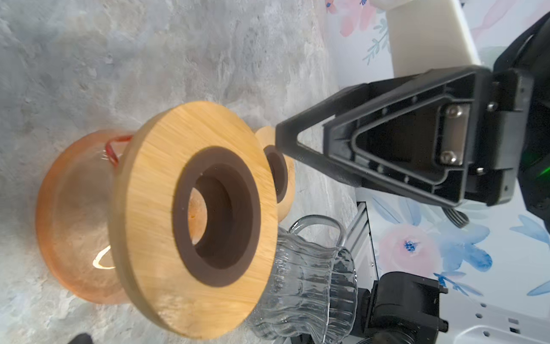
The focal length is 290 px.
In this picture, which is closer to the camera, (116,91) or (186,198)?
(186,198)

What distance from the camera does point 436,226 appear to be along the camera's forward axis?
2.149 feet

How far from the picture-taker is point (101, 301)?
6.64 inches

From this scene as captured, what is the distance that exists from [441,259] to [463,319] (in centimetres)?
34.9

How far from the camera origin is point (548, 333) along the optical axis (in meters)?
0.33

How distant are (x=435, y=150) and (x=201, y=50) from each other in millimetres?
214

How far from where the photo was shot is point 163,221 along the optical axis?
10.2 cm

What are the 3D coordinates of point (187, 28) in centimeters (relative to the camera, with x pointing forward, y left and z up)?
(26.0, 8.2, 12.3)

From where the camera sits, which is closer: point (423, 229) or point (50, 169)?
point (50, 169)

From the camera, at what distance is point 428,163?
0.538 feet

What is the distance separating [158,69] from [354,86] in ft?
0.50

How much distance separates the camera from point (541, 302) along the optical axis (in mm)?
608

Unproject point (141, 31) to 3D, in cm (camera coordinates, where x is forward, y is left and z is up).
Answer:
(21.7, 10.6, 10.3)

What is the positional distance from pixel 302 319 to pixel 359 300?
0.550ft

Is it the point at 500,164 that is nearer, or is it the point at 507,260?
the point at 500,164

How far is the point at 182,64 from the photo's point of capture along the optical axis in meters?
0.25

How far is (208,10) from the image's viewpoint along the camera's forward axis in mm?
288

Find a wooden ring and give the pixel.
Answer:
(152, 196)
